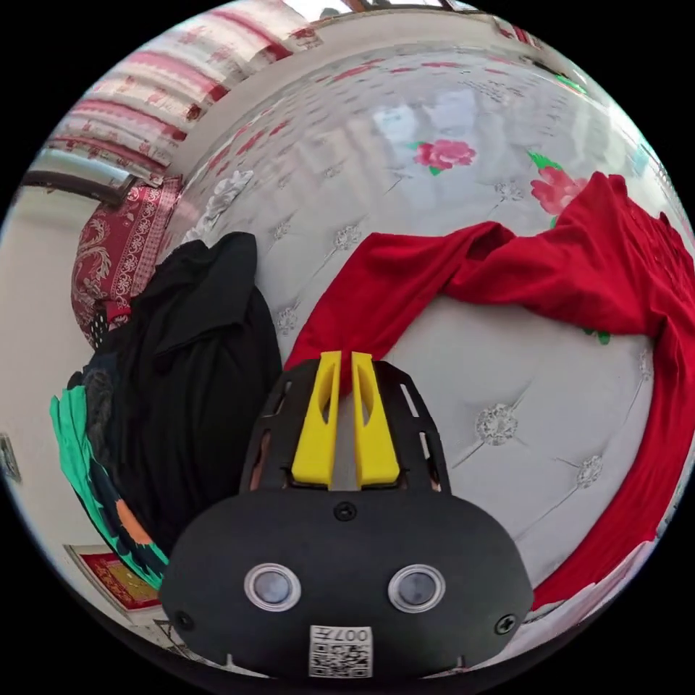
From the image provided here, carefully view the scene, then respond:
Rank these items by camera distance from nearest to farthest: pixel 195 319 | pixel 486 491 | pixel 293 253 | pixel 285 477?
pixel 285 477, pixel 486 491, pixel 195 319, pixel 293 253

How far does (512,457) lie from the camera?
0.421 ft

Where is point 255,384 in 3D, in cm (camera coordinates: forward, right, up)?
(20.4, -10.4, -3.3)

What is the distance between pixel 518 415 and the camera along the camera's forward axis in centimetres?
13.1

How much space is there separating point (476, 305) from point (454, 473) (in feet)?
0.490

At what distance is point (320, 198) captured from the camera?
0.264 meters

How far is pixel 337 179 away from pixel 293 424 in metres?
0.358

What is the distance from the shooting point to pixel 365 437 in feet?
0.241

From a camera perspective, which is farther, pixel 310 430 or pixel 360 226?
pixel 360 226

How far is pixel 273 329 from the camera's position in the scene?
238mm

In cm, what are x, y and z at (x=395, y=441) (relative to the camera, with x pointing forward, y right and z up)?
(7.2, 1.7, -3.3)

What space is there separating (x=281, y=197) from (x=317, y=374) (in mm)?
395

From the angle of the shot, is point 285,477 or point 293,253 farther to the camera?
point 293,253

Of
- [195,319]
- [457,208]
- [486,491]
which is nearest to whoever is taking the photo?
[486,491]

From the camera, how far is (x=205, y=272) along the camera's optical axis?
270 millimetres

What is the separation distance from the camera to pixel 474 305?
158mm

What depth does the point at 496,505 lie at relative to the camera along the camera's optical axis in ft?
0.413

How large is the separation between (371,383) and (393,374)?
0.014 meters

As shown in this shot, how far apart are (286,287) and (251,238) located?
5.87 inches

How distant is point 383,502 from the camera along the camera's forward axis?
1.88 inches

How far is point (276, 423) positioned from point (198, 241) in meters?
0.428

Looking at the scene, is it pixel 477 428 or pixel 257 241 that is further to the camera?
pixel 257 241

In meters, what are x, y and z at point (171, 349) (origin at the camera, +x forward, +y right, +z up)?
(0.205, -0.237, 0.006)
